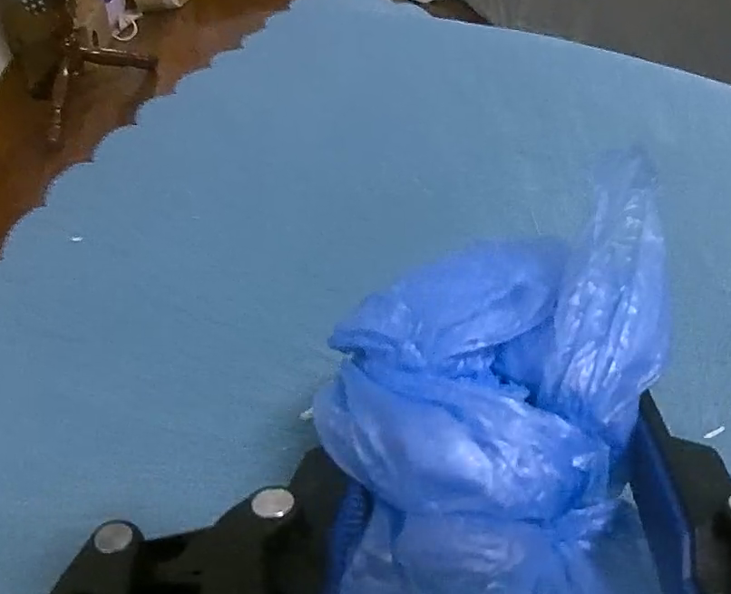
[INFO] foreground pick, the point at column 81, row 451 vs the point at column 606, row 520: the point at column 606, row 520
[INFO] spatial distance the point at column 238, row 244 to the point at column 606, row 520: 17 cm
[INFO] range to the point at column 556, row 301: 9 cm
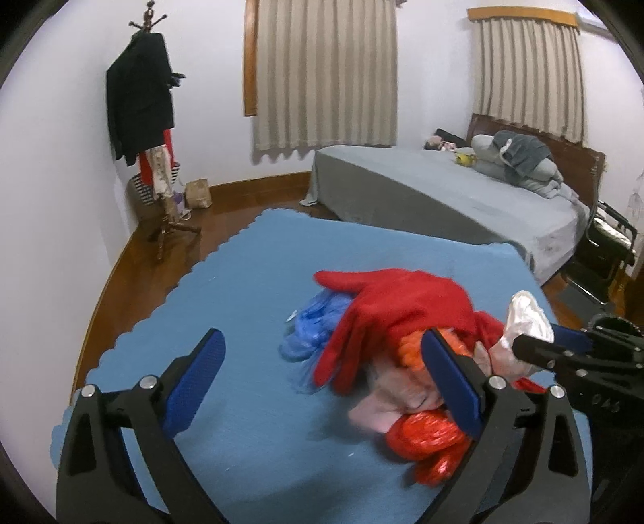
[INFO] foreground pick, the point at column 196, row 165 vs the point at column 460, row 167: the point at column 460, row 167
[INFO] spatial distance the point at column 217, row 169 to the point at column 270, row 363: 228 cm
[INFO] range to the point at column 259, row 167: 222 cm
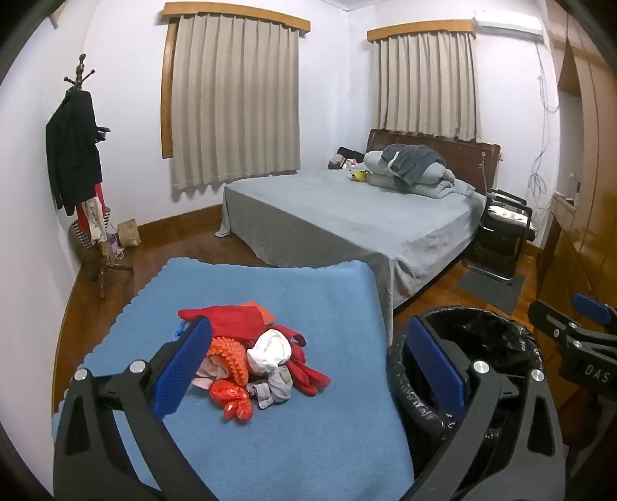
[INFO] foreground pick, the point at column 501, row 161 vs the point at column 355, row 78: the point at column 501, row 161
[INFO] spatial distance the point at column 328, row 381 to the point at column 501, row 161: 273 cm
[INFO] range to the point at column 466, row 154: 201 cm
